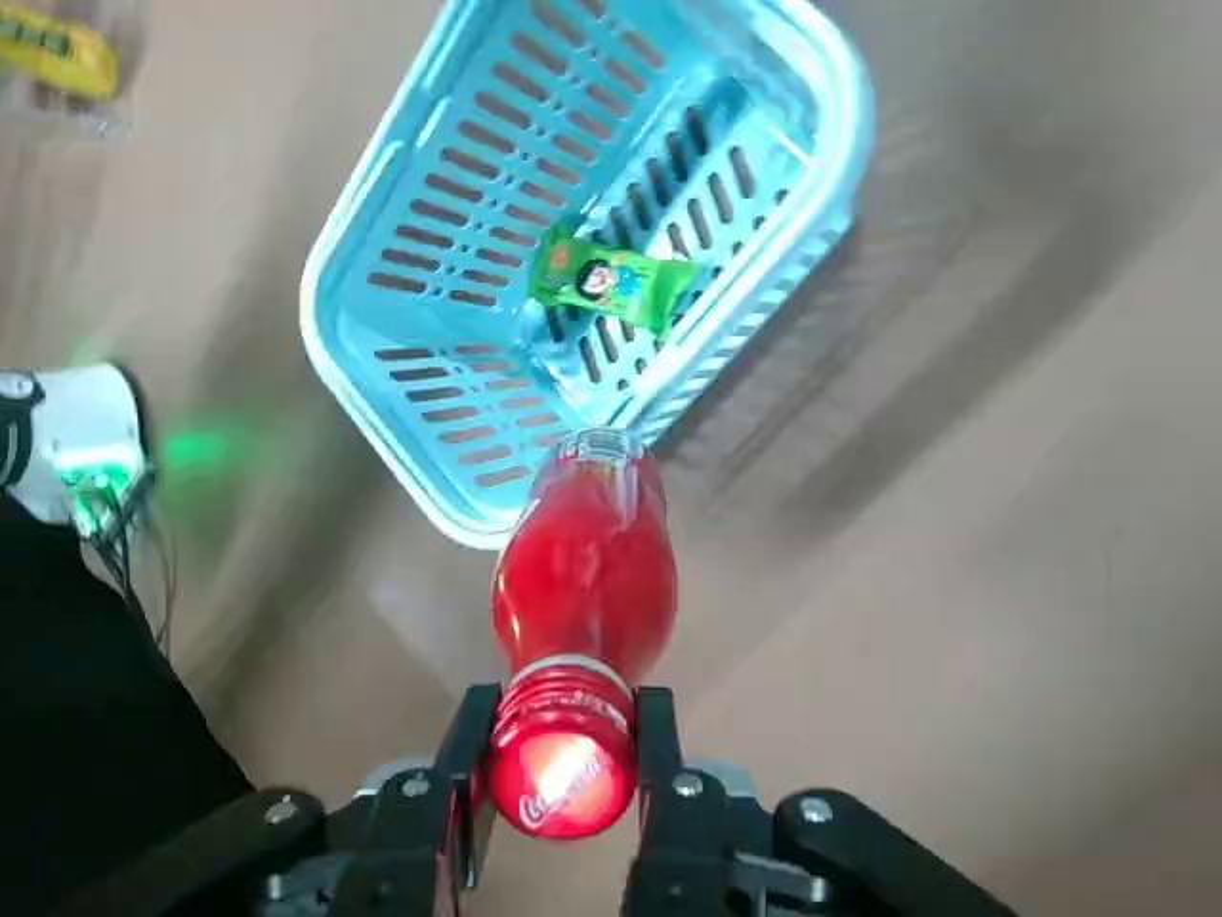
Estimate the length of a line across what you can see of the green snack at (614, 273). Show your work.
Actual size ≈ 4.5 cm
Opposite edges: (603, 313), (621, 250)
Size in pixels = √((621 - 603)² + (313 - 250)²) = 66 px
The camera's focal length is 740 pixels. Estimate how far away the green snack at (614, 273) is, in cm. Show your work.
Distance = focal length × actual size / size in pixels = 740 × 4.5 / 66 = 50.5 cm
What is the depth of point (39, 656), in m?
0.831
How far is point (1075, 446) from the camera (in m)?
0.428
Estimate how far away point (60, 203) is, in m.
0.929
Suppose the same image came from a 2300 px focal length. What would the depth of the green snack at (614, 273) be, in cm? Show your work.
Distance = focal length × actual size / size in pixels = 2300 × 4.5 / 66 = 156.8 cm
